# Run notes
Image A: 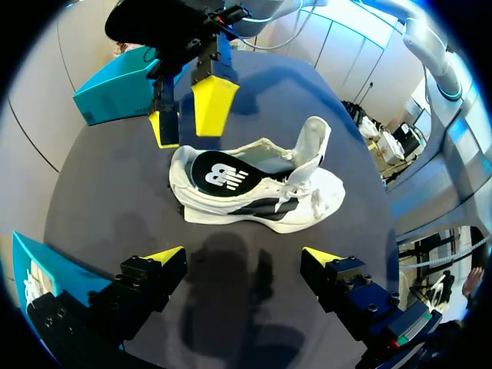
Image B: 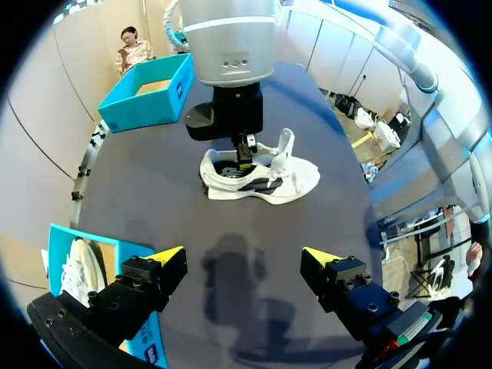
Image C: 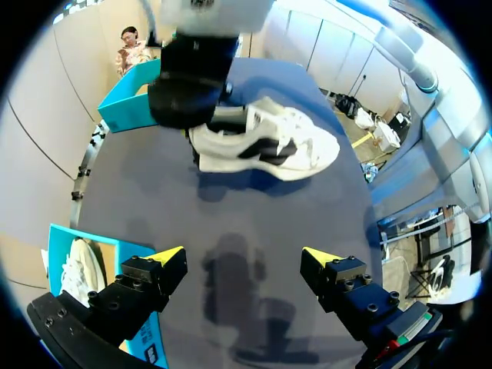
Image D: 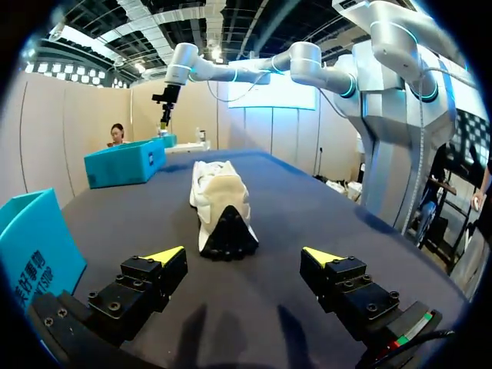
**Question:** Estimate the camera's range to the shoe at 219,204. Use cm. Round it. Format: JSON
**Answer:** {"answer_cm": 20}

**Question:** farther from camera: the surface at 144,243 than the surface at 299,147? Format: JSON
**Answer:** {"answer": false}

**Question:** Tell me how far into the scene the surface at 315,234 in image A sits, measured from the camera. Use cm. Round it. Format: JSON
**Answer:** {"answer_cm": 27}

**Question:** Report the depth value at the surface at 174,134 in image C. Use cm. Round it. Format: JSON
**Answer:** {"answer_cm": 47}

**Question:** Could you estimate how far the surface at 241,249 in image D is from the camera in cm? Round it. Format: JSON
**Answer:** {"answer_cm": 22}

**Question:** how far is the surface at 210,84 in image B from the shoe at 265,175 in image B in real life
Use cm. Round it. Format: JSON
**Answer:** {"answer_cm": 21}

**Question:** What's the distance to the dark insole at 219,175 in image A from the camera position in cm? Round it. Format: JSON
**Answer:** {"answer_cm": 21}

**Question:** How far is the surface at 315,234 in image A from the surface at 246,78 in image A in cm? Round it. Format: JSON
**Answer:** {"answer_cm": 54}

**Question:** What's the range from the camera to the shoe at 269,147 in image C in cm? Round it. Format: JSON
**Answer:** {"answer_cm": 25}

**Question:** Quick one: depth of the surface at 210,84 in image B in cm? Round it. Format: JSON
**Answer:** {"answer_cm": 15}

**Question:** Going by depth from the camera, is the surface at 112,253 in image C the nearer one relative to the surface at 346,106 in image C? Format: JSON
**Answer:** {"answer": true}

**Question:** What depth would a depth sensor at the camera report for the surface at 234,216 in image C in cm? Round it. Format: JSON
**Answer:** {"answer_cm": 37}

